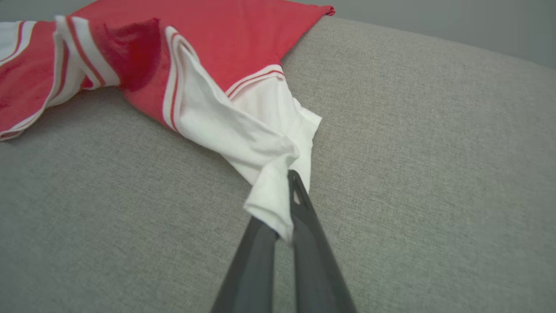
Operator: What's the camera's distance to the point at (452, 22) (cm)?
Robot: 39.5 centimetres
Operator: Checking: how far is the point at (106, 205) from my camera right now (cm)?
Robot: 15.2 centimetres
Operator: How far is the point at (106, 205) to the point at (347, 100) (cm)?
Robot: 21.0 centimetres
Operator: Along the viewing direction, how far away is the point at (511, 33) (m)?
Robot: 0.368 metres
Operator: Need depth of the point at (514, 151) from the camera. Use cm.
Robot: 17.5 centimetres
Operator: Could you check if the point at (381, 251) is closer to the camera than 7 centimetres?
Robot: no
